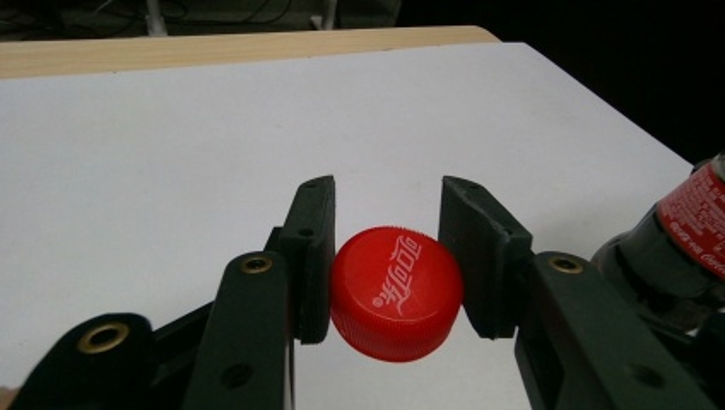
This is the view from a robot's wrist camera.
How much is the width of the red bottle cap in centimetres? 3.0
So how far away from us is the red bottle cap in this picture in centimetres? 8.3
